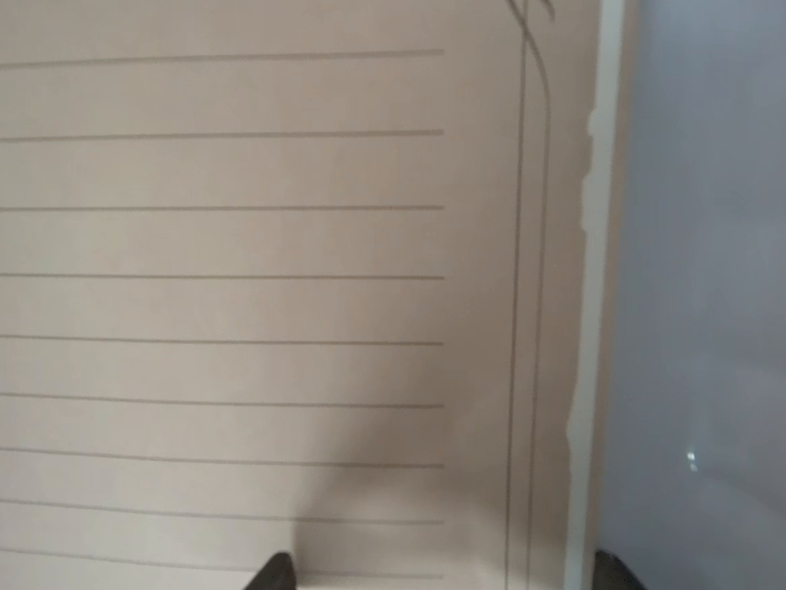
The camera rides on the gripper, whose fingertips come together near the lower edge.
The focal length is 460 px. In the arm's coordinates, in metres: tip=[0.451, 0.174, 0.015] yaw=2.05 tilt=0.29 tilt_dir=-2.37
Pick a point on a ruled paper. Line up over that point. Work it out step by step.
Ruled paper: at (198, 152)
Spot straight below the gripper: (442, 573)
Error right in the image ≈ -0.043 m
Error up in the image ≈ 0.078 m
Image right, in the arm's axes = (cos(yaw), sin(yaw)) = (cos(2.05), sin(2.05)) = (-0.461, 0.887)
Image up, in the arm's axes = (-sin(yaw), cos(yaw)) = (-0.887, -0.461)
Move = error right × image right + error up × image up = -0.043 × (-0.461, 0.887) + 0.078 × (-0.887, -0.461) = (-0.049, -0.074) m
Goal = tip + move = (0.451, 0.174) + (-0.049, -0.074) = (0.402, 0.100) m
Length of the move = √((-0.049)² + (-0.074)²) = 0.089 m
Lined up already (within 0.02 m)? 0.089 ≥ 0.02, so no
